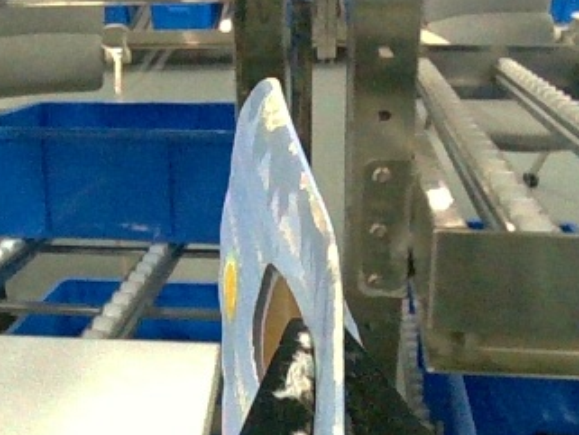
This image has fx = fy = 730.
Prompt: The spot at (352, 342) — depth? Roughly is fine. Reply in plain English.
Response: Around 90 millimetres.

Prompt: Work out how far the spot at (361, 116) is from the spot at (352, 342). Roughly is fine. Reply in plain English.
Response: It comes to 486 millimetres.

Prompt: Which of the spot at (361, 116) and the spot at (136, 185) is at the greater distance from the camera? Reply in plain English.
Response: The spot at (136, 185) is further.

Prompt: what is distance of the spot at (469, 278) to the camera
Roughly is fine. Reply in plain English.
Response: Estimated at 488 millimetres.

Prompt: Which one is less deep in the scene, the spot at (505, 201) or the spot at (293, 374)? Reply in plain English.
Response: The spot at (293, 374), it seems.

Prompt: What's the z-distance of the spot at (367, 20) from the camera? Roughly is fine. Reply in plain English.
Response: The camera is 532 millimetres from the spot at (367, 20).

